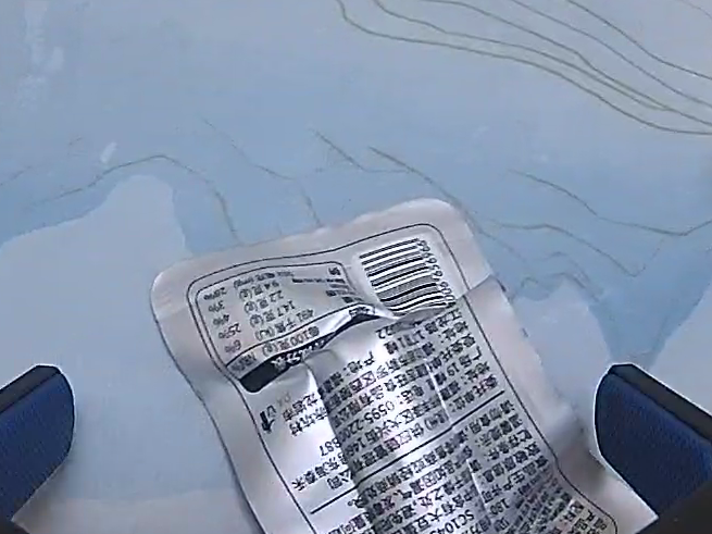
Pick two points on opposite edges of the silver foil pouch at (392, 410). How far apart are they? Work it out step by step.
Actual size ≈ 6.3 cm
Edge pixels: (247, 503), (523, 327)
Apparent size = √((523 - 247)² + (503 - 327)²) = 327 px
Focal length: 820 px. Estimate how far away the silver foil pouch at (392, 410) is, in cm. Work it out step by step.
Distance = focal length · actual size / apparent size = 820 · 6.3 / 327 = 15.8 cm
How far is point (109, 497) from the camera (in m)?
0.148
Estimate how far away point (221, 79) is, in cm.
20.3
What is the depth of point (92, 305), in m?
0.169
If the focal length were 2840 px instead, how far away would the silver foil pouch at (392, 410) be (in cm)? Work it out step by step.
Distance = focal length · actual size / apparent size = 2840 · 6.3 / 327 = 54.7 cm
